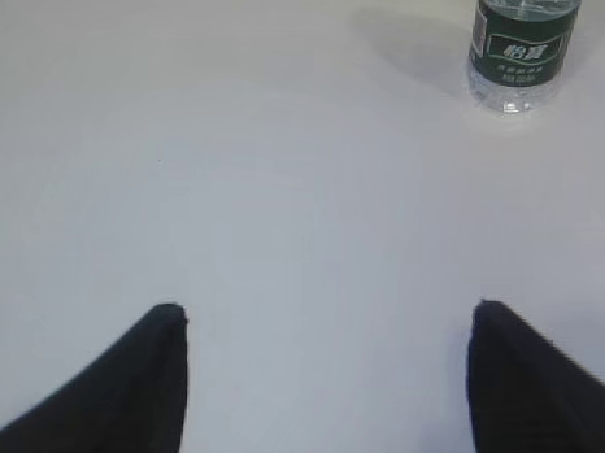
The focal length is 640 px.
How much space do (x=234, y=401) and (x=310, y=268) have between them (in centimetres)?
8.4

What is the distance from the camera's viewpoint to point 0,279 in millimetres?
387

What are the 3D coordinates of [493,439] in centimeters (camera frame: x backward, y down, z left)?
(-10.7, 3.5, -3.1)

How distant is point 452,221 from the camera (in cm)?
37.6

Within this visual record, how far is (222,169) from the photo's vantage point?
1.355 feet

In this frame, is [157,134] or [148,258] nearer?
[148,258]

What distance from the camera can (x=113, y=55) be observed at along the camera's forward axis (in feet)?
1.576

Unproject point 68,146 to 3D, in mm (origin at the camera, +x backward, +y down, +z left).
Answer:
(-437, -55, 159)

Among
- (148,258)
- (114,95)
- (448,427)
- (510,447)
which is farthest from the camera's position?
(114,95)

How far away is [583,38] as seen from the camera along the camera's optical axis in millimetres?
442

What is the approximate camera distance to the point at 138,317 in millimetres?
365

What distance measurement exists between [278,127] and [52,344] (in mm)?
190

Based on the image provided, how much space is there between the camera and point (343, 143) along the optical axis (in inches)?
16.32

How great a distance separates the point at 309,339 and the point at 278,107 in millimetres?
170

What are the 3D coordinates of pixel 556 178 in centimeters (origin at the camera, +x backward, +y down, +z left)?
(-38.4, -2.9, -15.4)

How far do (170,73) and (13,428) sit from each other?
41.2cm

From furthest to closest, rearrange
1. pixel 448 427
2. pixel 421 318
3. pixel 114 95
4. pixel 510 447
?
1. pixel 114 95
2. pixel 421 318
3. pixel 448 427
4. pixel 510 447

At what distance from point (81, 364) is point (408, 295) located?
181 mm

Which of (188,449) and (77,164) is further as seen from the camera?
(77,164)

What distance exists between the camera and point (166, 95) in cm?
45.3

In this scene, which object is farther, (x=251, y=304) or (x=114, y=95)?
(x=114, y=95)

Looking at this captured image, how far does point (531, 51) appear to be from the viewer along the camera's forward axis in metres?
0.364

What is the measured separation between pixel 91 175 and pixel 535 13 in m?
0.289
